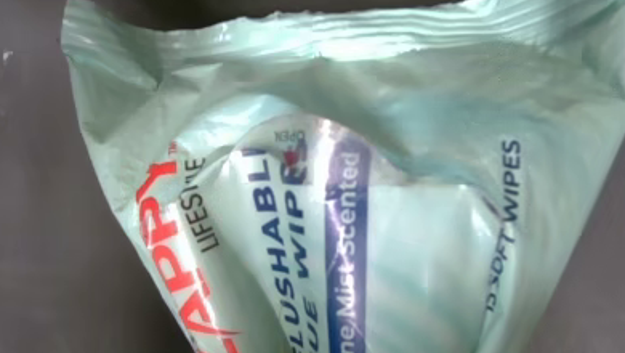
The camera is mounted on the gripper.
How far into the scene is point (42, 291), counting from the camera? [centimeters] 10.9
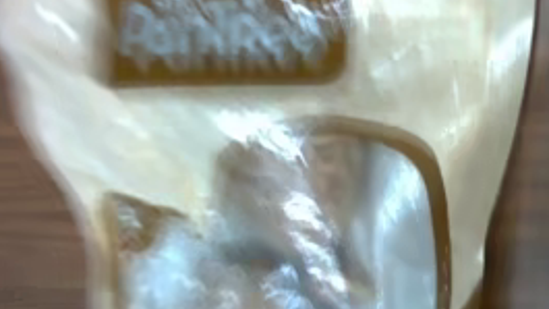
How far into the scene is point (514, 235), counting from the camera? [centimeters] 17.9
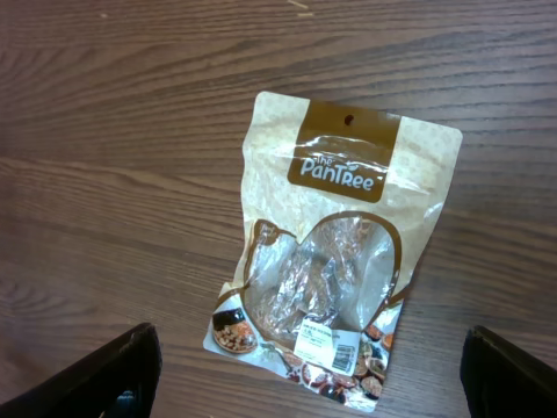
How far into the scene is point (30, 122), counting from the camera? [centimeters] 45.5
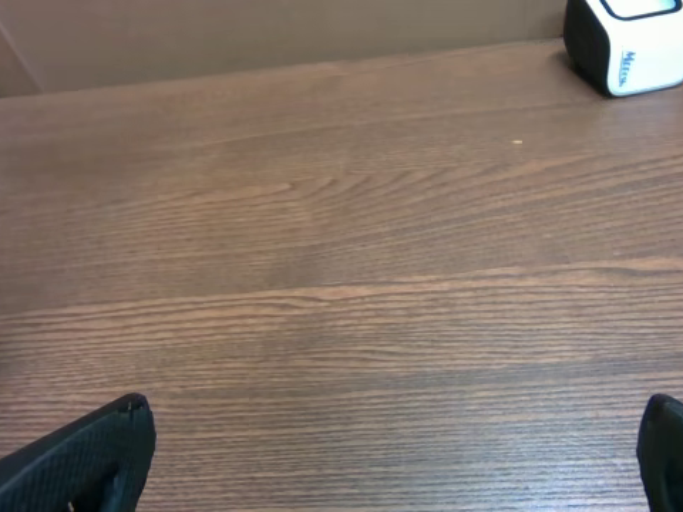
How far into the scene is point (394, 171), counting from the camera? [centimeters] 39.2
